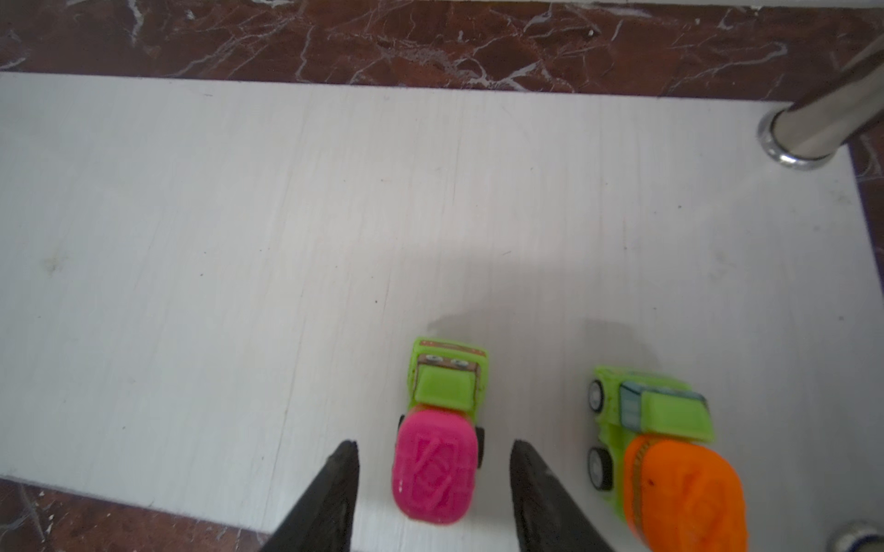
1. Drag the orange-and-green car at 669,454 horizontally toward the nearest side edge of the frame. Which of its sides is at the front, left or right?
right
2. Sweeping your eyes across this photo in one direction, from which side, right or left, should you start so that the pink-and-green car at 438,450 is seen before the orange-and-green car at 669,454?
left
